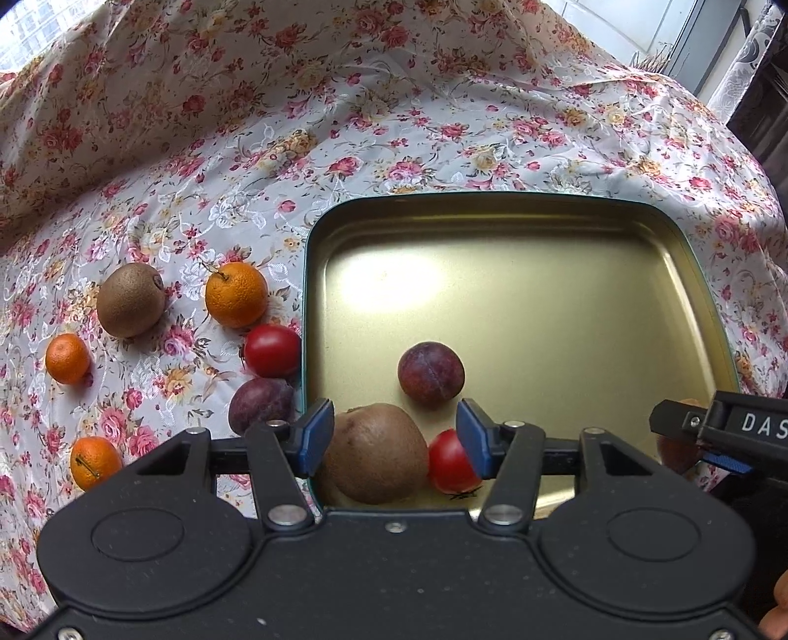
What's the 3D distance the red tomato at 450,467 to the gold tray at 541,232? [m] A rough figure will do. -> about 0.19 m
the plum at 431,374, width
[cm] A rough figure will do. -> about 4 cm
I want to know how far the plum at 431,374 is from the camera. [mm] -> about 195 mm
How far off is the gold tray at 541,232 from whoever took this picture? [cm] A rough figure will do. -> about 27 cm
